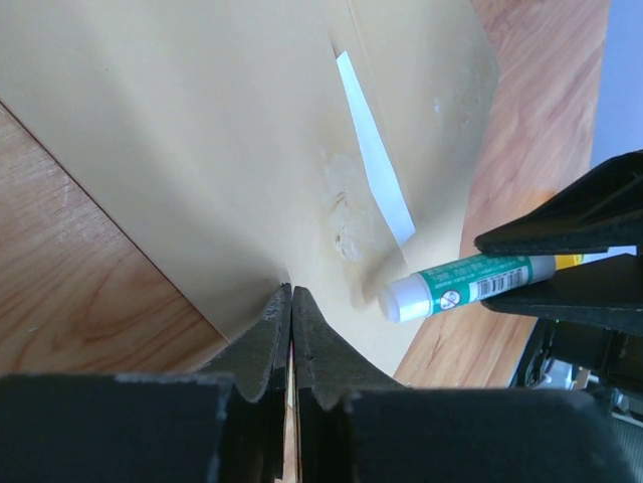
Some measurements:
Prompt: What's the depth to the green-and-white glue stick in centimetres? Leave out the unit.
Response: 18.0

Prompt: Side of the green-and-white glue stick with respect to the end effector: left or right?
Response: right

